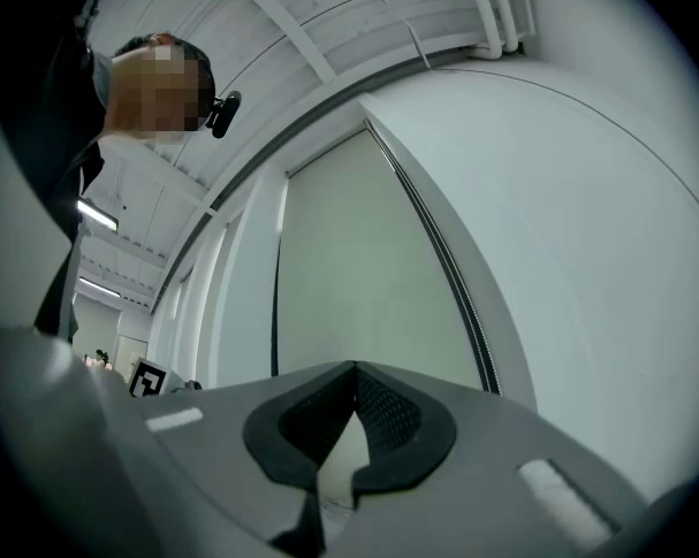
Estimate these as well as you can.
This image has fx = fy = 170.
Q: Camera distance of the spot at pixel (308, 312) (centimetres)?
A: 66.3 cm
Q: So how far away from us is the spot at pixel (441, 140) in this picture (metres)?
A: 0.347 m
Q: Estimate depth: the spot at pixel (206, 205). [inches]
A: 56.7 in
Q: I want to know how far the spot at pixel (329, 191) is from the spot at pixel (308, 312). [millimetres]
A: 647 mm
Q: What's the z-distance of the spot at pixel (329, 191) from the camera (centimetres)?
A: 88.7 cm
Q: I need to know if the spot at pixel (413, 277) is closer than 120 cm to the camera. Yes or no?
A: yes
